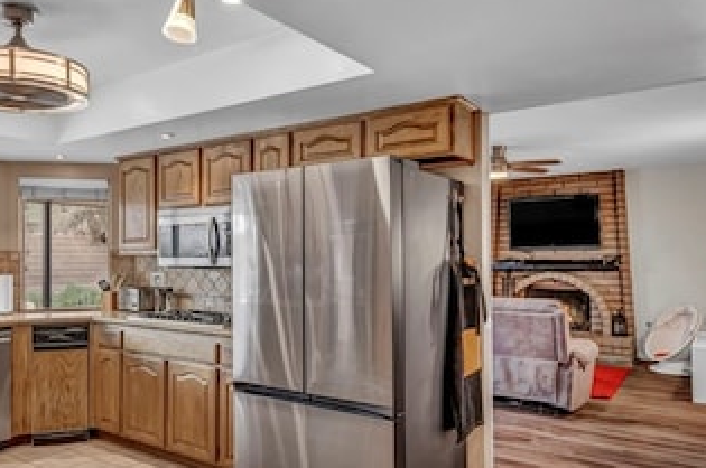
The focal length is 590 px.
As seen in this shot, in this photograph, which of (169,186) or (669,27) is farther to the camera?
(169,186)

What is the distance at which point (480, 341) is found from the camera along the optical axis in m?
3.57

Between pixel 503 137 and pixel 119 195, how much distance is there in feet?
11.3

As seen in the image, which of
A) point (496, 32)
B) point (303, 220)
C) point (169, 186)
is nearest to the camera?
point (496, 32)

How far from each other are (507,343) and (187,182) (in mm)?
3253

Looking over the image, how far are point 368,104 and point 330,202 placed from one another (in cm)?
75

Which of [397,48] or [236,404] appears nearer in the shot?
[397,48]

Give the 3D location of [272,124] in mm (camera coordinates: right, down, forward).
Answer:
(-537, -689, 3688)

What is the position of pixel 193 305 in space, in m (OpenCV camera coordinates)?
(-1.34, 0.59, 4.69)

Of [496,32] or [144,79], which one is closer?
[496,32]

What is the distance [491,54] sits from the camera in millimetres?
2657

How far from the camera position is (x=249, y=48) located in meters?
3.20

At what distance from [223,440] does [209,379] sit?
0.38 metres

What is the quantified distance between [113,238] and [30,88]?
2720mm

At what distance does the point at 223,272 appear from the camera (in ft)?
15.0

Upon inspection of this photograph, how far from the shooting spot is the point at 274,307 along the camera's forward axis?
3.01 meters

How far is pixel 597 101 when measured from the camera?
4449 mm

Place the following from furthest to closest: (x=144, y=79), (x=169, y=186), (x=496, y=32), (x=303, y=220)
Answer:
(x=169, y=186) → (x=144, y=79) → (x=303, y=220) → (x=496, y=32)

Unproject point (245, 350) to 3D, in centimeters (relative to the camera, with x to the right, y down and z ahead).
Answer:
(-60, 62, 308)

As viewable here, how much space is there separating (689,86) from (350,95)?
2.30m

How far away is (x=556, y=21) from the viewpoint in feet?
7.69

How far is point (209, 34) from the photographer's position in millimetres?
3072

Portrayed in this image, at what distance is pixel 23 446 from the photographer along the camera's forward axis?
13.0ft
